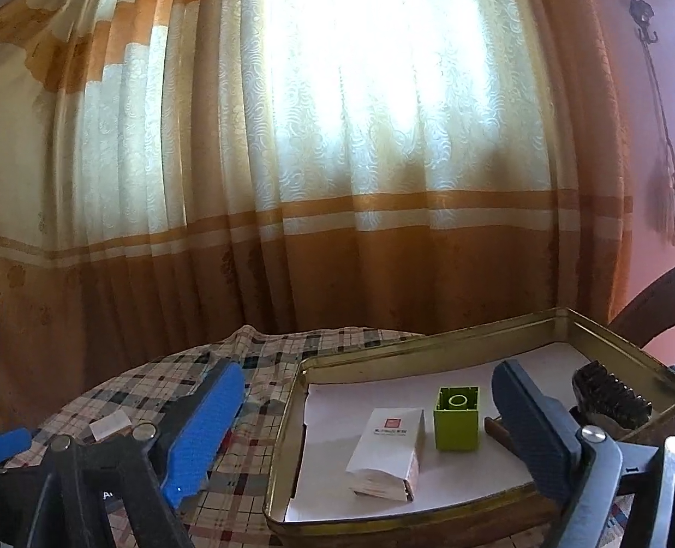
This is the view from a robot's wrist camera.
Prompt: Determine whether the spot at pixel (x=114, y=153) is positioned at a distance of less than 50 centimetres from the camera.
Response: No

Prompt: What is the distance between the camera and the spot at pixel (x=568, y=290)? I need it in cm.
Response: 44.7

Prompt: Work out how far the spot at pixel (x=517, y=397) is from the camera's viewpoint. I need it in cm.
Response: 8.4

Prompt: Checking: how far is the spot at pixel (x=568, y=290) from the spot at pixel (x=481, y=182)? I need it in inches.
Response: 9.8

